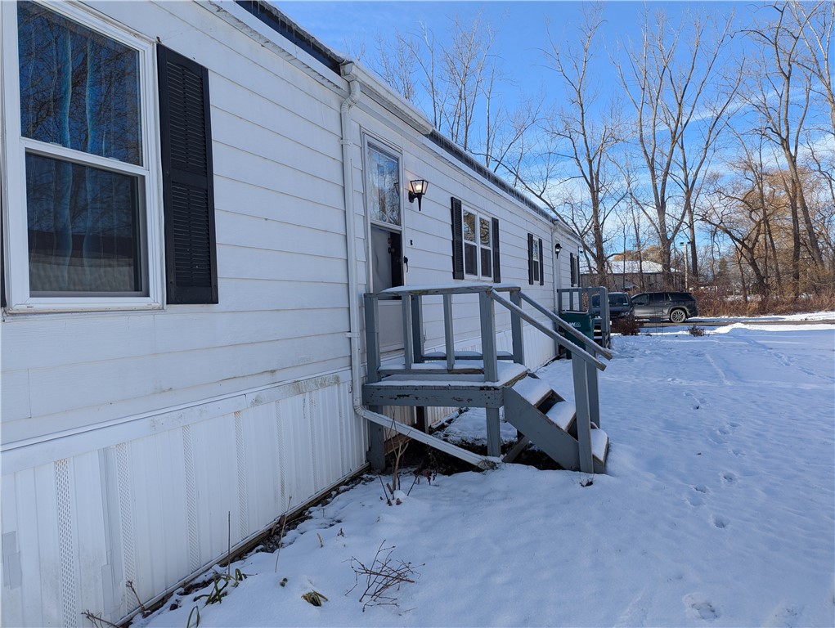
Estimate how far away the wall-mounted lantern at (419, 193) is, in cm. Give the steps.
Edge pixels: (426, 180), (418, 210)
True size ~ 32.2 cm
Size in the image = sqrt((426 - 418)**2 + (210 - 180)**2) = 31 px
Focal length ~ 580 px
Depth = focal length * true size / size in the image = 580 * 32.2 / 31 = 602.5 cm
